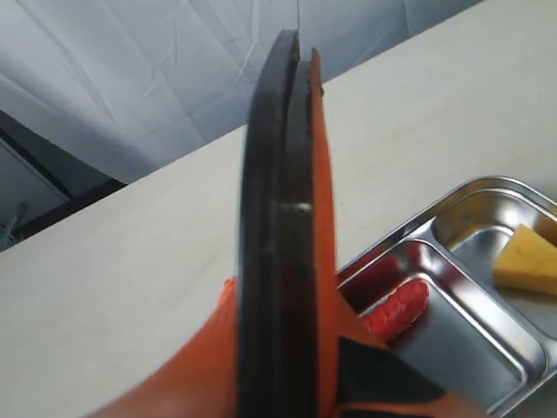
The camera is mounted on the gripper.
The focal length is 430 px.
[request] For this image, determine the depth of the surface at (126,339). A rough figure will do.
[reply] About 18 in.
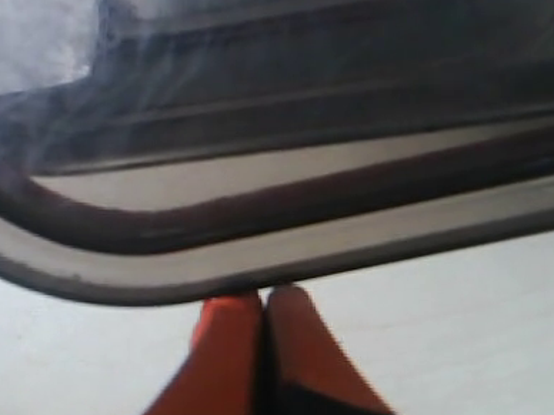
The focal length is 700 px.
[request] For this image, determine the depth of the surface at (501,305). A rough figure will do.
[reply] About 8 in.
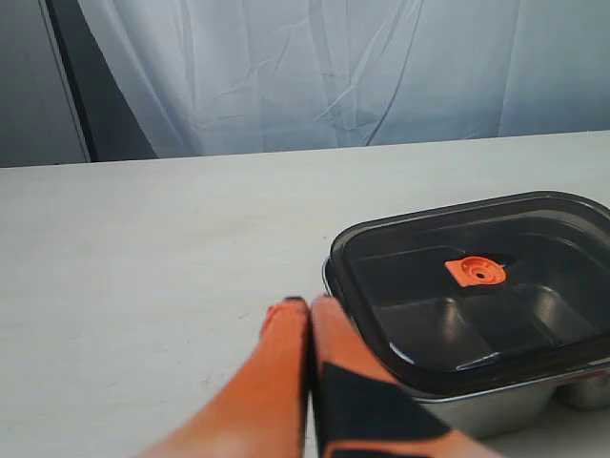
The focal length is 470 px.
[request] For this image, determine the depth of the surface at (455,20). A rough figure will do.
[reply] About 27 in.
